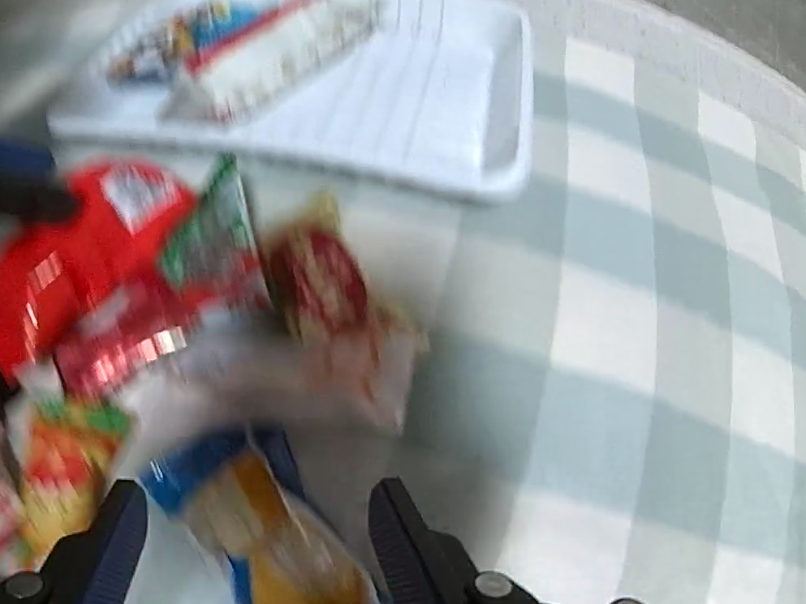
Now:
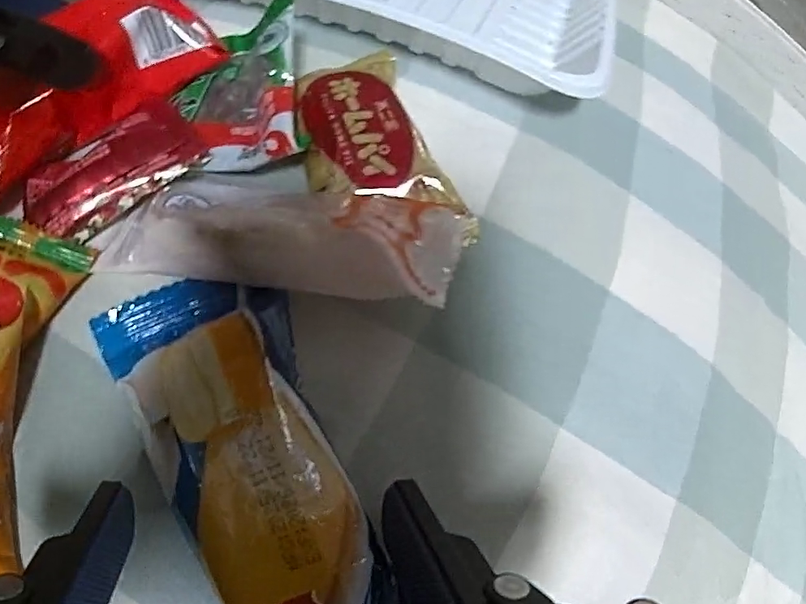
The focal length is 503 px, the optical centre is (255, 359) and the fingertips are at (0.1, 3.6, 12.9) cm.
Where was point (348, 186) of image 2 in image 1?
[318, 333]
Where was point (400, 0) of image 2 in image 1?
[337, 129]
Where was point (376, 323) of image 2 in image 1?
[358, 434]
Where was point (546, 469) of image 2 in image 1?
[512, 520]
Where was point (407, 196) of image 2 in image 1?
[366, 332]
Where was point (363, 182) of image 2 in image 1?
[329, 327]
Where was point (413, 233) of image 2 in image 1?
[374, 363]
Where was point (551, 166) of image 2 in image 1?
[490, 258]
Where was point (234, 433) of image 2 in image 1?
[265, 542]
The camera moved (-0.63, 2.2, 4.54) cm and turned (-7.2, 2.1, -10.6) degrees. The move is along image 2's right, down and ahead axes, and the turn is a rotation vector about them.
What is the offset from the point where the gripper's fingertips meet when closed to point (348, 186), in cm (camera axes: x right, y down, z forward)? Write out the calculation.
Match in image 1: (318, 333)
Lens distortion: too large to triangulate
Depth ≈ 14.3 cm
Right of the camera ≈ 2.8 cm
Down from the camera ≈ -5.2 cm
Offset = (right, down, depth) - fingertips = (2.8, -5.2, 14.3) - (0.1, 3.6, 12.9) = (2.7, -8.8, 1.4) cm
Between the fingers? no
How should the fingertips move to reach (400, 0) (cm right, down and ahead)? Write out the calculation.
Match in image 1: (337, 129)
Lens distortion: too large to triangulate
Depth ≈ 19.6 cm
Right of the camera ≈ 7.3 cm
Down from the camera ≈ -18.0 cm
Offset = (right, down, depth) - fingertips = (7.3, -18.0, 19.6) - (0.1, 3.6, 12.9) = (7.2, -21.6, 6.7) cm
Between the fingers? no
